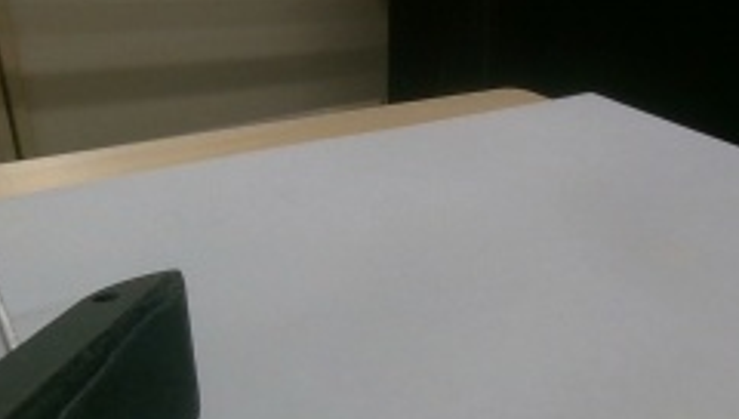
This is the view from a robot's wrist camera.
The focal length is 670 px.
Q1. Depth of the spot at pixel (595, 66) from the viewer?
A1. Around 47.0 inches.

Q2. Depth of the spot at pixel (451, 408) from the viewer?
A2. Around 10.1 inches.

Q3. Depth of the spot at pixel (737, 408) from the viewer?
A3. Around 10.3 inches.

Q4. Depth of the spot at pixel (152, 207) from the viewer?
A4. Around 15.5 inches.

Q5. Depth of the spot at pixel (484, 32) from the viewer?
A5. Around 57.7 inches.

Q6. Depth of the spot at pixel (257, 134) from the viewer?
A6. Around 22.4 inches.

